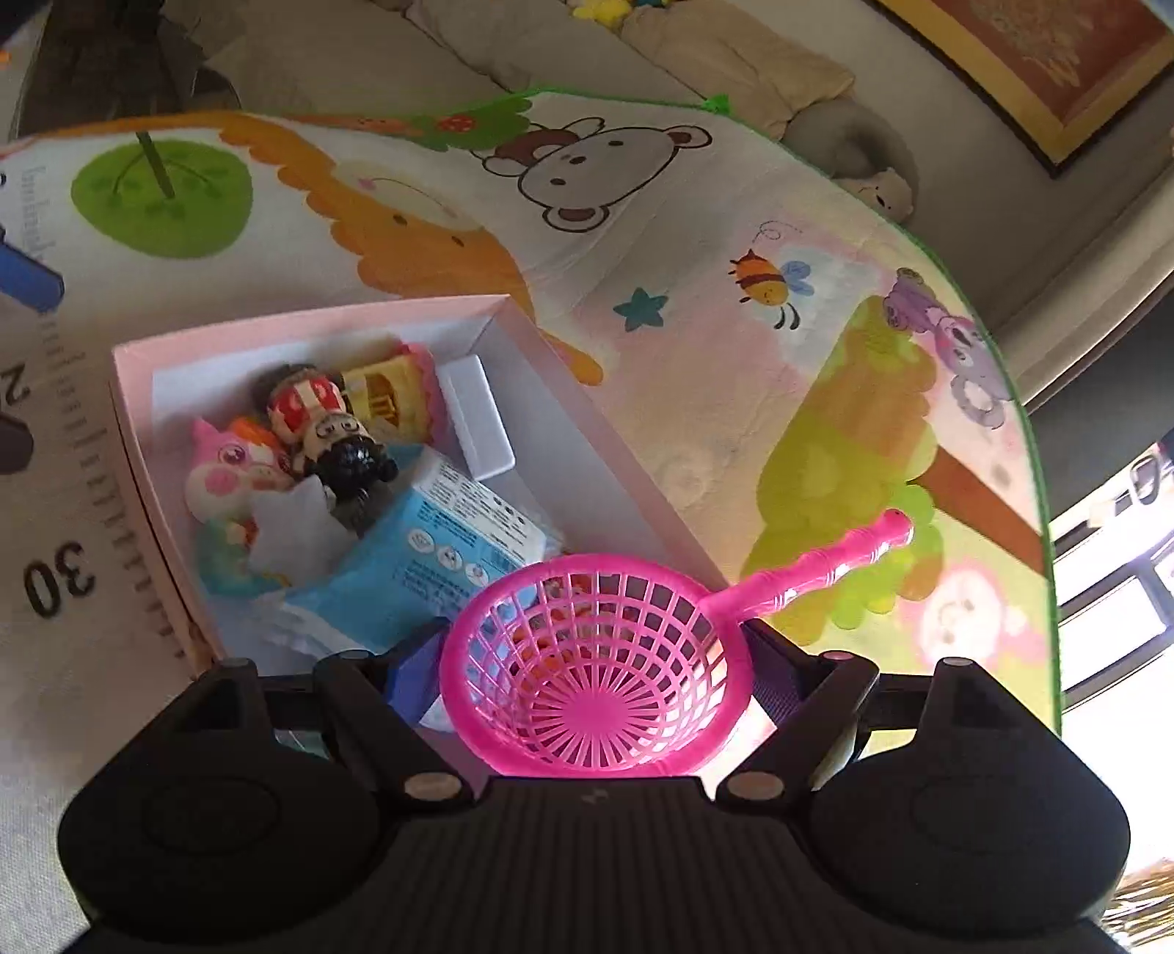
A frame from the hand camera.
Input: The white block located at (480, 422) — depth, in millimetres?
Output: Its depth is about 204 mm.
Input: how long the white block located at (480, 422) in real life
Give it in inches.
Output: 1.9 in end to end.
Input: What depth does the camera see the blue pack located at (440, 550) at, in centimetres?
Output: Depth: 18.0 cm.
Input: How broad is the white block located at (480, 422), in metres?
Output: I'd say 0.018 m.
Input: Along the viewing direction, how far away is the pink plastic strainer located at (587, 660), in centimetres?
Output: Estimated at 13.6 cm.
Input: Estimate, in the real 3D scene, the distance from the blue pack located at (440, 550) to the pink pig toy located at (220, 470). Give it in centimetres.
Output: I get 8.6 cm.
